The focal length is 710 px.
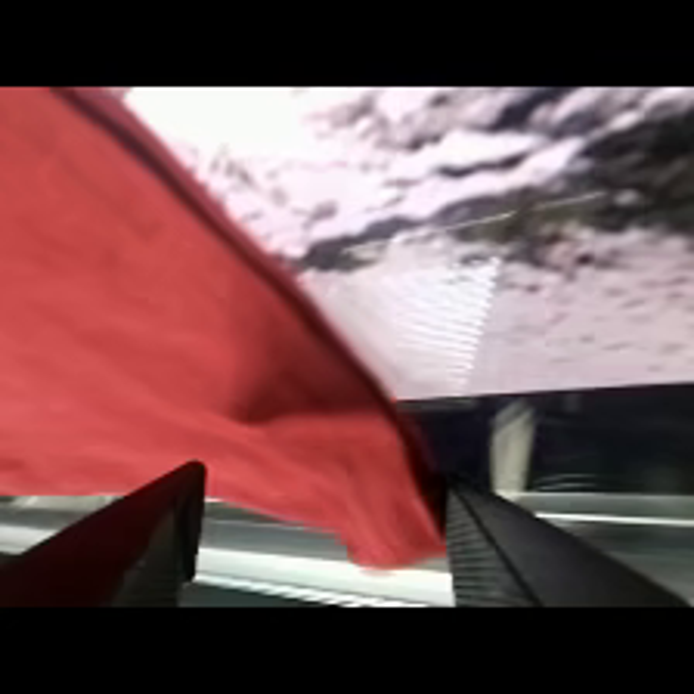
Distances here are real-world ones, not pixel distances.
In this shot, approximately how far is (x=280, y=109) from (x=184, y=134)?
0.02 meters

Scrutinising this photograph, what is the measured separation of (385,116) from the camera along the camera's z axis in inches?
4.01

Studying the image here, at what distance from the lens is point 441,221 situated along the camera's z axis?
0.380 ft

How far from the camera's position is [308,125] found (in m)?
0.11

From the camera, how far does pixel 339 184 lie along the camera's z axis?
116 mm

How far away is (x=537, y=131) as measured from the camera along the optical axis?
0.10 meters

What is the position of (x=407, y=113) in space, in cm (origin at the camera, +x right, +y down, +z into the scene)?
(1.5, -3.9, 10.0)

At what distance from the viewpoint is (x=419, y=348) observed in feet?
0.48

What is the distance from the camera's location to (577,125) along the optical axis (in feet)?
0.31

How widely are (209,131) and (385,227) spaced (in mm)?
33

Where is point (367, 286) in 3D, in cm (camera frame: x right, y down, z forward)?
(1.2, -1.9, 13.6)

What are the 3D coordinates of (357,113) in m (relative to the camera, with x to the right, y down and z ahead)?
(0.008, -0.039, 0.103)

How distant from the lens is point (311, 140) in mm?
110

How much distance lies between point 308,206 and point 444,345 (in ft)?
0.14

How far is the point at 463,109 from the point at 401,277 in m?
0.04

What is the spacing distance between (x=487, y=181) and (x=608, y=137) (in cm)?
1.7

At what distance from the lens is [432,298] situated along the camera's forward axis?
0.13 m
